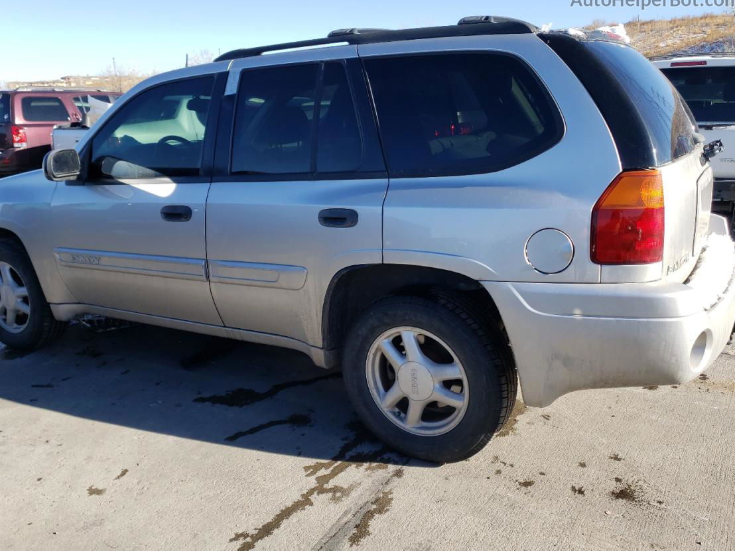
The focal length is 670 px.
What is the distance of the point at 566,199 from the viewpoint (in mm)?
2589

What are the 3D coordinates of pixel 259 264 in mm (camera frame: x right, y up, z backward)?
(-542, 54, -3379)

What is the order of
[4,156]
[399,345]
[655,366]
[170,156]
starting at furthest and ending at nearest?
[4,156] → [170,156] → [399,345] → [655,366]

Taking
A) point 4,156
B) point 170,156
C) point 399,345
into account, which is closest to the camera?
point 399,345

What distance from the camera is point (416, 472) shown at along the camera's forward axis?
3076mm

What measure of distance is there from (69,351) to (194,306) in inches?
60.0

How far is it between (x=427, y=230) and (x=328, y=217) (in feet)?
1.69

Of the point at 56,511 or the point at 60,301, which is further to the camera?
the point at 60,301

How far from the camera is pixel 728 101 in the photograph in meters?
7.17

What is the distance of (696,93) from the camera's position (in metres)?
7.30

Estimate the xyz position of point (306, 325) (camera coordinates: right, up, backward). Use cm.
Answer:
(-31, -25, -336)

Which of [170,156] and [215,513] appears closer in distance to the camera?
[215,513]

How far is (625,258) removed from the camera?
2.56 metres

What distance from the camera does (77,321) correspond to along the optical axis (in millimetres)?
4685

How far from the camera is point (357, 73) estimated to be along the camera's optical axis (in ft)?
10.5

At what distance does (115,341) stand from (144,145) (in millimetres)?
1677

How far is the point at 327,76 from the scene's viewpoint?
329 cm

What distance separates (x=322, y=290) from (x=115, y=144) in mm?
1770

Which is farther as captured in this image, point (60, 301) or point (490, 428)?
point (60, 301)

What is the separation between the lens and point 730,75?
7204 millimetres

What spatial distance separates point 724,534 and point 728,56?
21.0 ft

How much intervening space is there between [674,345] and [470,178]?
40.1 inches

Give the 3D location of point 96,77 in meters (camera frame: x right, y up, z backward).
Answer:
(-19.78, 14.48, -48.73)
